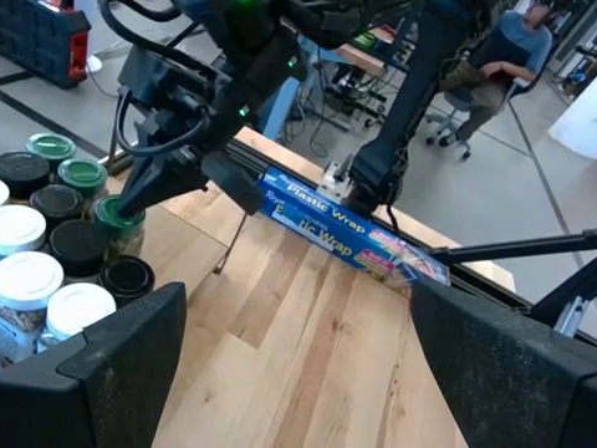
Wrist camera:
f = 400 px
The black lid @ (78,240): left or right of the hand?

I'd say left.

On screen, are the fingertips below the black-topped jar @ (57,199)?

Yes.

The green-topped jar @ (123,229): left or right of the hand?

I'd say left.

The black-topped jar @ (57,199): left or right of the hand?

I'd say left.

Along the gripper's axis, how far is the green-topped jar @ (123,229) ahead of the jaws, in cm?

Still 23.3 centimeters.

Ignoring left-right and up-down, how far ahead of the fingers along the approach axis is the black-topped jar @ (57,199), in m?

Roughly 0.239 meters.

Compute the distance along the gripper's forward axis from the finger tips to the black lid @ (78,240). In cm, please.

Around 20.0 centimeters to go.

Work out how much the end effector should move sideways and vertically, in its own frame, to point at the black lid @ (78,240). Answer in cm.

The sideways and vertical offset from the gripper's axis to the black lid @ (78,240) is 15.3 centimeters to the left and 6.4 centimeters down.

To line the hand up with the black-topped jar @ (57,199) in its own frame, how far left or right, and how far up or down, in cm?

The alignment correction needed for the black-topped jar @ (57,199) in the gripper frame is 18.5 centimeters to the left and 4.1 centimeters down.

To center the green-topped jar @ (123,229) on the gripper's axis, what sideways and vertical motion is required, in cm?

You'd move 12.8 centimeters to the left and 6.7 centimeters down.

